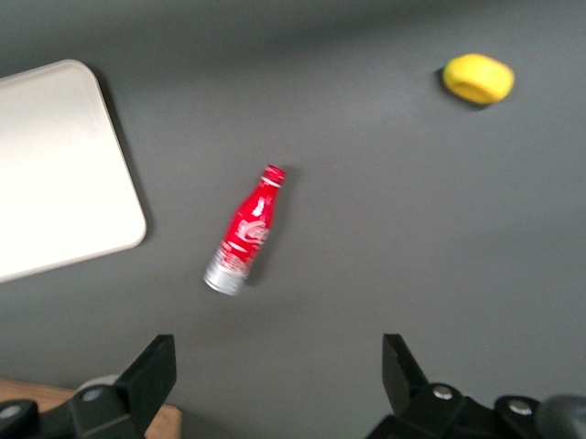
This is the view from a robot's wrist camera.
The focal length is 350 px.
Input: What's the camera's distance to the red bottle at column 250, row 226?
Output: approximately 48 cm
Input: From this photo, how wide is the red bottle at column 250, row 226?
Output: approximately 5 cm
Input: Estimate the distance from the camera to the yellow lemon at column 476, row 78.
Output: approximately 43 cm
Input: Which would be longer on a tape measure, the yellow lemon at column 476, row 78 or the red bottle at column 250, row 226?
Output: the red bottle
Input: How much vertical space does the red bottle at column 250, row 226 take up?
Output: approximately 4 cm
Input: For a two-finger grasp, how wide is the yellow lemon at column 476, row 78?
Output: approximately 5 cm
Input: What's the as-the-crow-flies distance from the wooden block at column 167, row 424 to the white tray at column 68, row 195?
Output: approximately 37 cm
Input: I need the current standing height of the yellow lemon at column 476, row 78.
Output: approximately 5 cm
